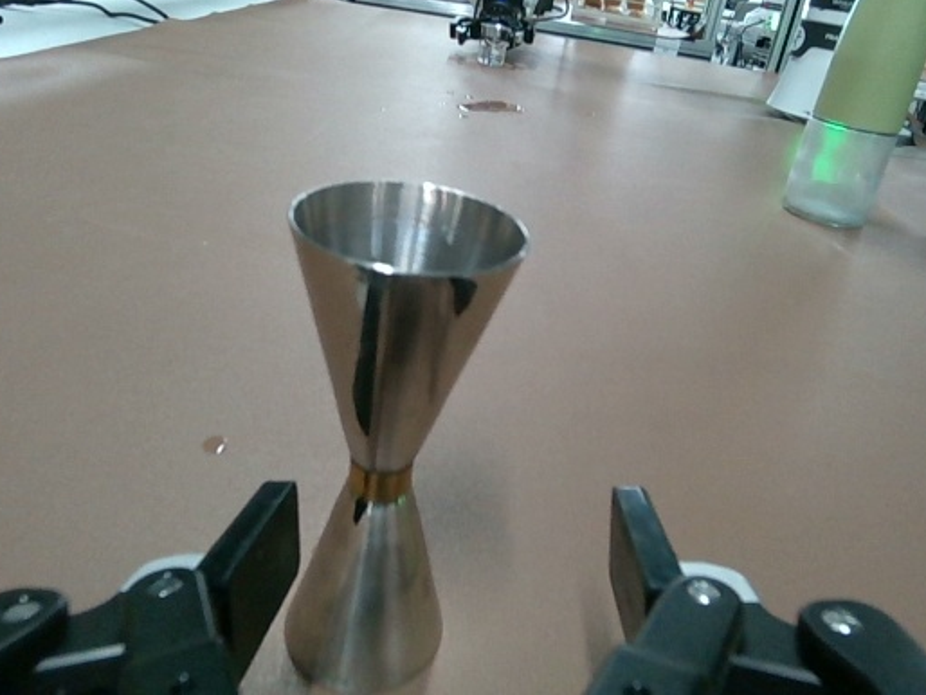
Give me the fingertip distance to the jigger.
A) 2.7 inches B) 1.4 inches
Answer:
A
